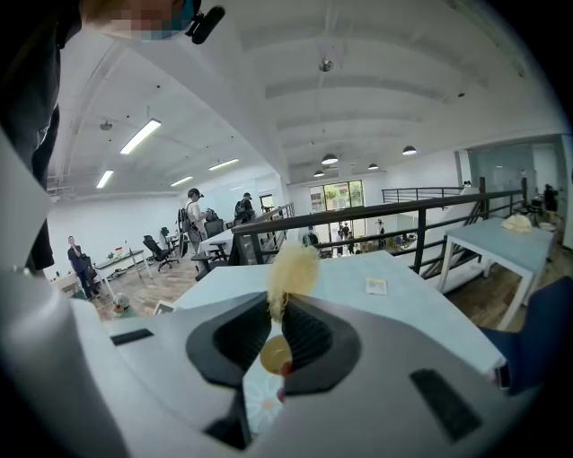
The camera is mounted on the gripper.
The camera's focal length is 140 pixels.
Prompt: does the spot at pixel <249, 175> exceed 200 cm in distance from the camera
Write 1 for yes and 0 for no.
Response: 1

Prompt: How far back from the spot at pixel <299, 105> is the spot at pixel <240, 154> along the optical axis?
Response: about 186 cm

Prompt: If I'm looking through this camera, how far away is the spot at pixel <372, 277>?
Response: about 54 cm

